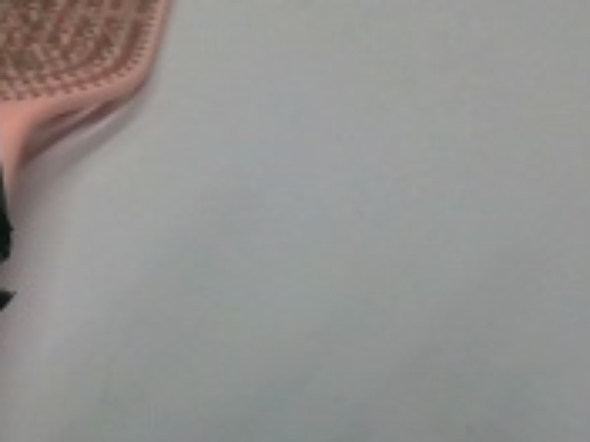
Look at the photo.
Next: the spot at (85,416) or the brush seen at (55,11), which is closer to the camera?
the spot at (85,416)
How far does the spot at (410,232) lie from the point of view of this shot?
0.200 m
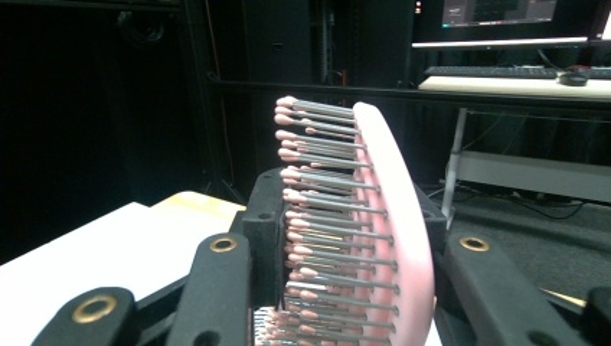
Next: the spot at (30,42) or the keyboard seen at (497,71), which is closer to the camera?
the spot at (30,42)
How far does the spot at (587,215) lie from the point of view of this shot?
1.644 m
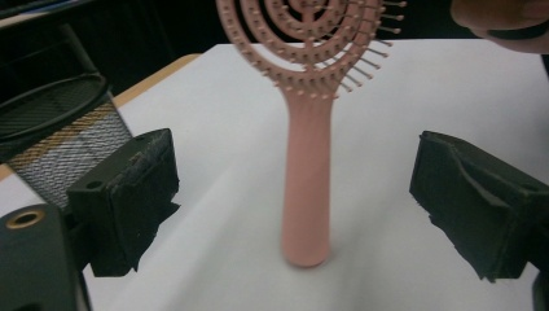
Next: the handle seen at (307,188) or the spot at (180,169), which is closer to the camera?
the handle seen at (307,188)
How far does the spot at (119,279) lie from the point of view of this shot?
0.190 m
